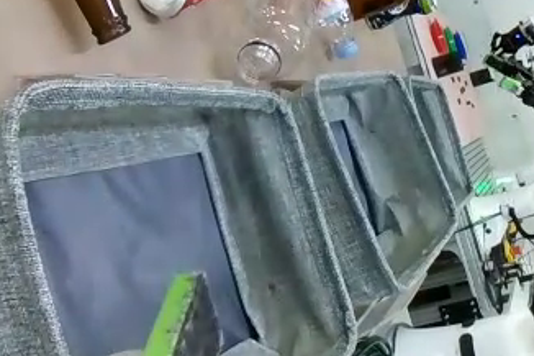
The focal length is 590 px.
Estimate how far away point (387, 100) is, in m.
0.793
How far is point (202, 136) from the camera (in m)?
0.478
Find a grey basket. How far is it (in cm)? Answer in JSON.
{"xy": [436, 102], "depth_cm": 111.5}
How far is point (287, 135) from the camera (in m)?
0.484
